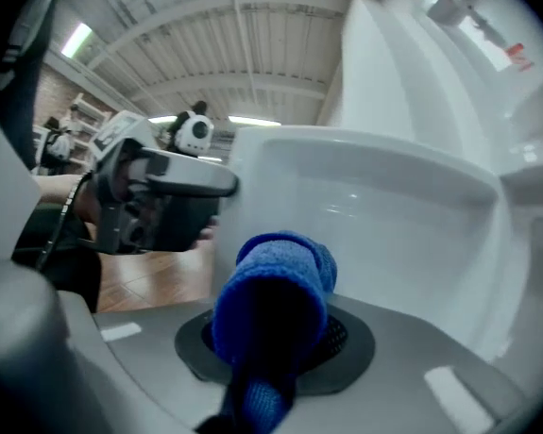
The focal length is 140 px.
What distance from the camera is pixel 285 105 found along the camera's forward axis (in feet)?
8.566

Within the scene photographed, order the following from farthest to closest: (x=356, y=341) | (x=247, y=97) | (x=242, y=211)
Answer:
(x=247, y=97)
(x=242, y=211)
(x=356, y=341)

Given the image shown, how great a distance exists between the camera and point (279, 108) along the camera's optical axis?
9.058ft

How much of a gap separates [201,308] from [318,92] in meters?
2.983

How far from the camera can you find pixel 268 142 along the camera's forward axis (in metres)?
0.130

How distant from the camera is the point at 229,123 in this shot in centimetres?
353.1

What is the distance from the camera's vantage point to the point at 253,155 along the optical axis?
0.427 ft

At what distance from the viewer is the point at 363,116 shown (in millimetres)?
440

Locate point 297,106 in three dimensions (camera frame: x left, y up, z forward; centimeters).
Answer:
(-53.6, 235.6, 255.5)

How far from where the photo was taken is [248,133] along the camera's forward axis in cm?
13.7

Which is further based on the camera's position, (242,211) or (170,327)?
(242,211)

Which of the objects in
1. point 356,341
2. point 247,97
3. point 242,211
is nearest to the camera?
point 356,341

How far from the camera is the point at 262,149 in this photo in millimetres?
131

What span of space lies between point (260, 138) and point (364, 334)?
0.538ft

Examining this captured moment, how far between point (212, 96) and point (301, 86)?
6.612 feet

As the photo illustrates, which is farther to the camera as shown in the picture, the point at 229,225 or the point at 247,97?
the point at 247,97

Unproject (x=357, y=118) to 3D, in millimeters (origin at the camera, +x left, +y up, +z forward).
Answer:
(-371, 435, 491)

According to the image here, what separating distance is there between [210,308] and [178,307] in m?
0.018

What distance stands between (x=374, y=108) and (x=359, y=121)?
0.402 ft

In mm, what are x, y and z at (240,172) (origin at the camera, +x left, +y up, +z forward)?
(29, 41, 127)

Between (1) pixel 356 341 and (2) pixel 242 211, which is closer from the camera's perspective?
(1) pixel 356 341

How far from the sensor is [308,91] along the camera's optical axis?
193.7cm

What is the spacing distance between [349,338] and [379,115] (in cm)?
56.9
